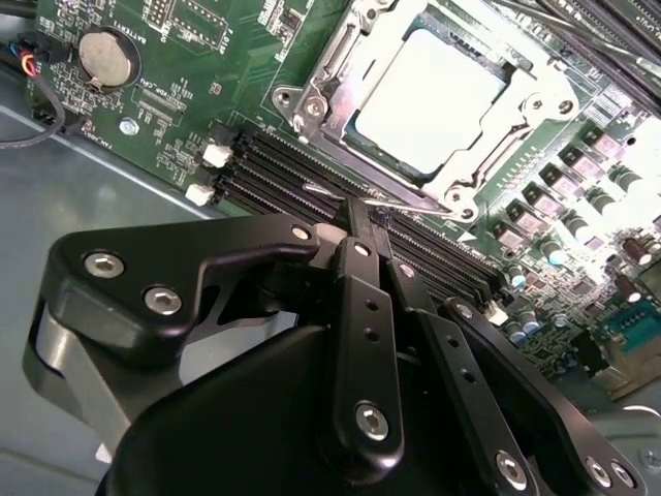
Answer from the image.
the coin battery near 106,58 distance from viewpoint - 155 mm
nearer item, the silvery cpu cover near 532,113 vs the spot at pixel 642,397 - the silvery cpu cover near 532,113
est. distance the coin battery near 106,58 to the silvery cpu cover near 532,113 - 163 mm
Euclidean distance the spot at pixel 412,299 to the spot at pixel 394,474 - 53 mm
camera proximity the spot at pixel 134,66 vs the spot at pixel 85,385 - the spot at pixel 85,385
